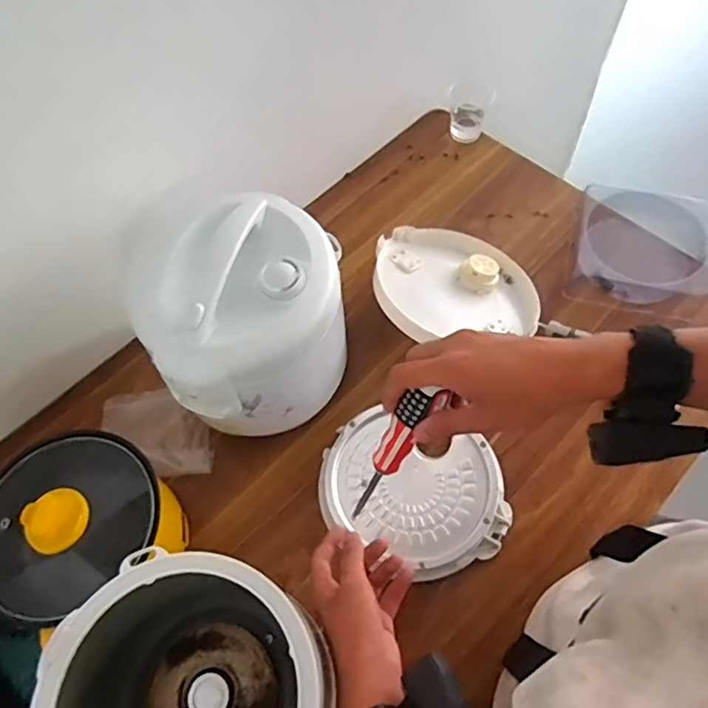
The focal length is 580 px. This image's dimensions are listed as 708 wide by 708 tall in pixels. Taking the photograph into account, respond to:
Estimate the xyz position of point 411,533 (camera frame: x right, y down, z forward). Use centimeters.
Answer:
(6.0, 18.9, 61.4)

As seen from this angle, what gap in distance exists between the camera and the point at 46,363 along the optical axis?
708mm

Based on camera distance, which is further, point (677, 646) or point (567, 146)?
point (567, 146)

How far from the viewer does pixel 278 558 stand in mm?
620

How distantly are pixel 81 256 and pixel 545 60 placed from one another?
1.159 meters

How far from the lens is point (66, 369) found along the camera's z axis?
725 mm

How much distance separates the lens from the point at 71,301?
73.2 cm

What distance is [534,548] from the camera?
0.615 metres

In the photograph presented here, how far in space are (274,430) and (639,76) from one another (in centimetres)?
138.3

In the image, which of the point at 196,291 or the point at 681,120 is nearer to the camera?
the point at 196,291

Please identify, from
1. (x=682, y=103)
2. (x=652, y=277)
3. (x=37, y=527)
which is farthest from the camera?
(x=682, y=103)

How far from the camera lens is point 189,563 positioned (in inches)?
17.94

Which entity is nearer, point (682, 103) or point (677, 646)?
point (677, 646)

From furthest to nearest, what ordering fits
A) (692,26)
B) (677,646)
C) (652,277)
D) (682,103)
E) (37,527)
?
(682,103)
(692,26)
(652,277)
(37,527)
(677,646)

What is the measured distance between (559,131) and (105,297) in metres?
1.224

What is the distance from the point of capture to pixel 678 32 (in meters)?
1.328

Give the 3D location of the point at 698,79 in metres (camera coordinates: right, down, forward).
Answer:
(0.833, -0.663, 1.407)

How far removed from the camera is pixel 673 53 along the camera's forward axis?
137.6cm

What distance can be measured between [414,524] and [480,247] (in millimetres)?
374

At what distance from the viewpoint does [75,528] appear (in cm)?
50.8

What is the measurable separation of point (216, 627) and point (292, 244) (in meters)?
0.357

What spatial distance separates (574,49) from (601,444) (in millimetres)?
1264

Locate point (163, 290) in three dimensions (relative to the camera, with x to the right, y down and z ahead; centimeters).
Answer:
(-17.6, -5.9, 54.0)
